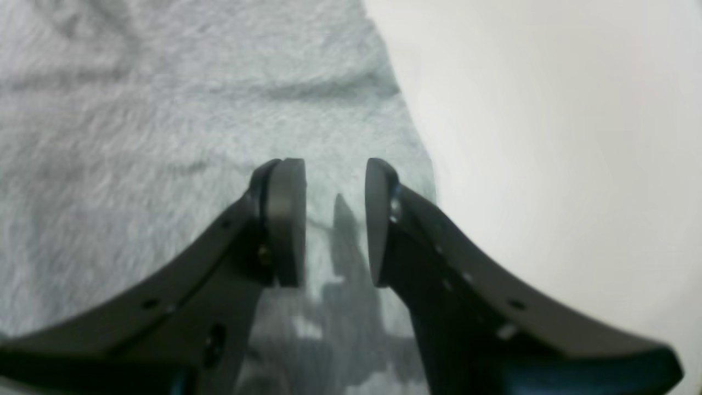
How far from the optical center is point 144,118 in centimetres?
16.0

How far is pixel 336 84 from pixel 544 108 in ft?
0.452

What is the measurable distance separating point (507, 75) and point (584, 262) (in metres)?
0.131

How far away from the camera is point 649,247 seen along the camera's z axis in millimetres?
202

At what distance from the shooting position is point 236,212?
0.087 meters

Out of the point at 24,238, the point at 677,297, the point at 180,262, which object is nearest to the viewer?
the point at 180,262

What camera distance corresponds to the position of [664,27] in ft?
0.702

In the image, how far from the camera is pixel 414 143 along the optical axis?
182 mm

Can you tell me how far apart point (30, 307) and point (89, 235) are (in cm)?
4.2

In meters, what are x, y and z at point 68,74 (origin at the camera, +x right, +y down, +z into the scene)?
(-0.146, -0.064, 0.154)

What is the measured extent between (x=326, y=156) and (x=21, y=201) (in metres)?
0.154

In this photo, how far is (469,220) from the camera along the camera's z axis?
18.4cm

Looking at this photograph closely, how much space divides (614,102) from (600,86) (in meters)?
0.015

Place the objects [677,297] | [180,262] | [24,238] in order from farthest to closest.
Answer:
[677,297] → [24,238] → [180,262]

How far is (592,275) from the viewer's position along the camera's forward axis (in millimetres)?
194

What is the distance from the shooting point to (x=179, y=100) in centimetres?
16.3

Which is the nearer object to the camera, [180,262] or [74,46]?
[180,262]

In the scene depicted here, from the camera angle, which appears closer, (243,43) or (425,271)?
(425,271)

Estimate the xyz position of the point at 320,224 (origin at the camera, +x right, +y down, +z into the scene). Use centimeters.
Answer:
(-1.7, 1.5, 17.0)

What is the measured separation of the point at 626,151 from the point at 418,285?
219 mm

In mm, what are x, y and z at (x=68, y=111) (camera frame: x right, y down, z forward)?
(-146, -45, 153)

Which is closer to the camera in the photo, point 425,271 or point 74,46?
point 425,271

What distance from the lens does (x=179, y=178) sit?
0.160 m
